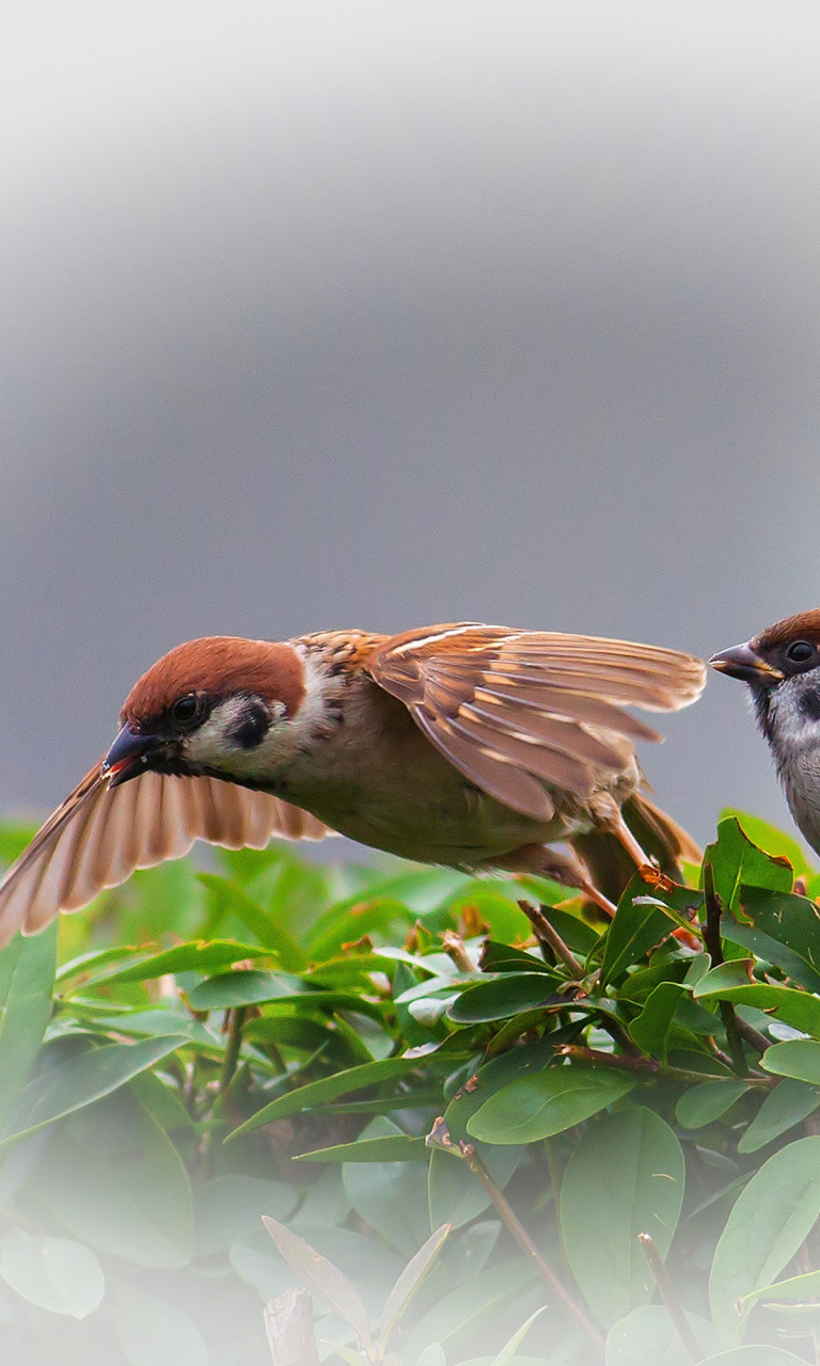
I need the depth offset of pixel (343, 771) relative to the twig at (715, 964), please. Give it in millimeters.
Close to 133mm.
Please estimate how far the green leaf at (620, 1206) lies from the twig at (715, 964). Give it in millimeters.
Around 45mm.
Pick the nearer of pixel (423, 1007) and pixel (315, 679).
The nearer one is pixel (423, 1007).
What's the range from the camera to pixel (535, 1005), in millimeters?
The camera is 356mm from pixel (535, 1005).
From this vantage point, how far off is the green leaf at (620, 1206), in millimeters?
About 330mm.
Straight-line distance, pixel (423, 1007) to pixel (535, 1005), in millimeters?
Estimated: 26mm.
